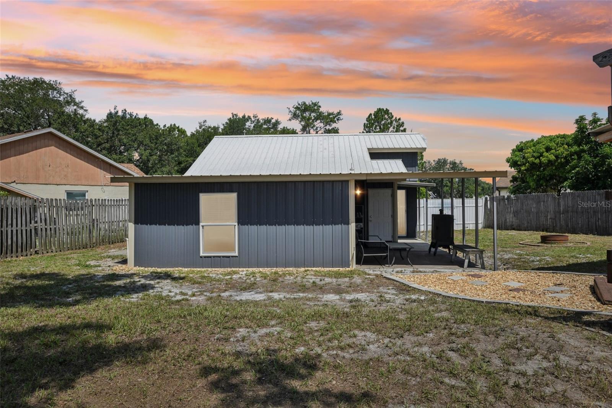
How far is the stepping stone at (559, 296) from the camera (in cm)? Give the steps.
Edge pixels: (548, 294), (571, 295)
Actual size ~ 38.9 cm
Apparent size = sqrt((571 - 548)**2 + (295 - 294)**2) = 23 px
Focal length ~ 410 px
Depth = focal length * actual size / apparent size = 410 * 38.9 / 23 = 693.4 cm
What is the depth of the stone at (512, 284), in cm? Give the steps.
Edge pixels: (503, 282), (521, 285)
Actual size ~ 35.2 cm
Apparent size = sqrt((521 - 503)**2 + (285 - 282)**2) = 18 px
Depth = focal length * actual size / apparent size = 410 * 35.2 / 18 = 801.8 cm
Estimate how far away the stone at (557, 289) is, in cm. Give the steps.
Edge pixels: (543, 289), (568, 289)
Actual size ~ 44.5 cm
Apparent size = 568 - 543 = 25 px
Depth = focal length * actual size / apparent size = 410 * 44.5 / 25 = 729.8 cm
